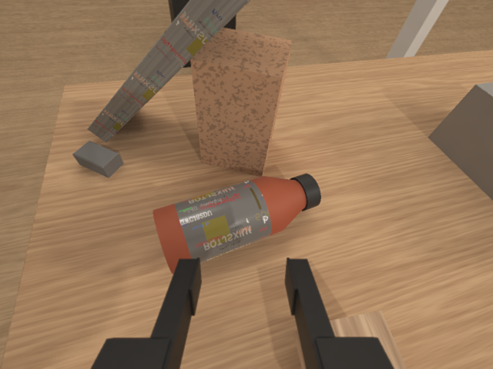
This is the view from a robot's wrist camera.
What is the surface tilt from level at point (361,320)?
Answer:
0 degrees.
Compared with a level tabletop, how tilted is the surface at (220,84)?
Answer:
90 degrees.
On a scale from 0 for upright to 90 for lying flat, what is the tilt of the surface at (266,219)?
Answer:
40 degrees.
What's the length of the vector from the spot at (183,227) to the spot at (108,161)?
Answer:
11.8 cm.
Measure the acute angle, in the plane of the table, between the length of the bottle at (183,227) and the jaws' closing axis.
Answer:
24 degrees.
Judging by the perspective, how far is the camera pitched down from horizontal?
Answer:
54 degrees.
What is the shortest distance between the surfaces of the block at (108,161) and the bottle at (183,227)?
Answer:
7.7 cm.
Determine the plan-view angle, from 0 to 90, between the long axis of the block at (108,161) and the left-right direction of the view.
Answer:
24 degrees.
